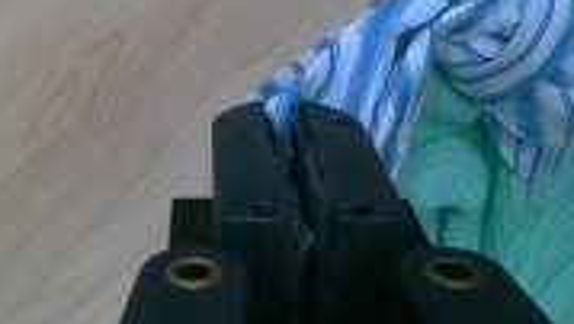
Does point column 505, row 24 fall at a range of less than 140 mm from the camera?
Answer: yes
Is point column 120, row 216 or point column 530, row 33 the nearer one?
Answer: point column 530, row 33
How far into the scene is point column 52, row 181, counting from the camera? Measure in mm. Leave out the unit.
Answer: 255
How much further from the camera does point column 104, row 283 appear to be than point column 472, row 36? Measure in mm. Leave out the unit.
Answer: 134
Could you estimate how far point column 360, row 1 is from the camera? Measure in mm. Leave out the unit.
Answer: 287
Measure the straight-line distance from point column 472, row 36 to point column 104, row 283. Measure in mm. Leave out the unit.
Answer: 174
Taking depth into account, what's the distance between point column 505, row 24 and point column 360, row 1? Measure in mm. Leave out the unit.
Answer: 187
